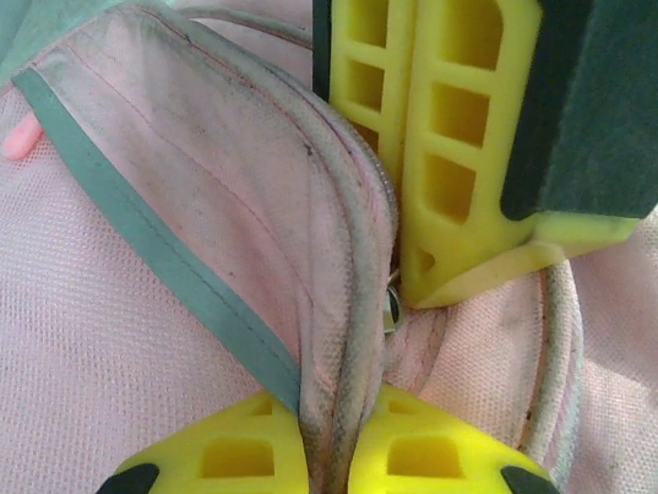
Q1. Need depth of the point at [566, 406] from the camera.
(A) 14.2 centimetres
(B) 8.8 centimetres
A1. (B)

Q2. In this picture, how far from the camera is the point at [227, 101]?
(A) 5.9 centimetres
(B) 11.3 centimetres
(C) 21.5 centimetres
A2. (B)

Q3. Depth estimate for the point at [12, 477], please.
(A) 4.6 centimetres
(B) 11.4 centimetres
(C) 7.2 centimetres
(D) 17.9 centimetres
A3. (B)

